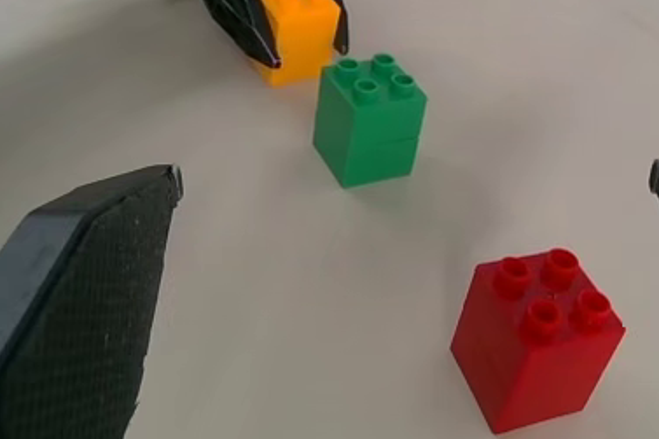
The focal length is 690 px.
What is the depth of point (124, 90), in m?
0.300
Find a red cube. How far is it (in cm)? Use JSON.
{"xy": [535, 340], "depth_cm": 17.3}
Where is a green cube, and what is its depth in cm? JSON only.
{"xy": [369, 100], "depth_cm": 25.1}
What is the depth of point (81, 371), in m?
0.069
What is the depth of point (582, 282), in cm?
19.3
